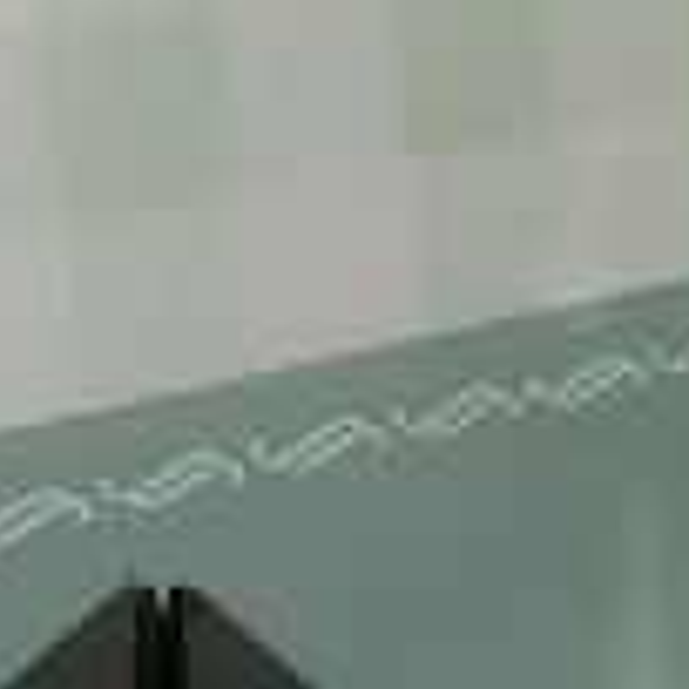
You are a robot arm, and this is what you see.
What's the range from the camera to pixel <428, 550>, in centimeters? 37.2
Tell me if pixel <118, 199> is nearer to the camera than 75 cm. yes
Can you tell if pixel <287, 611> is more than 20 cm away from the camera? yes
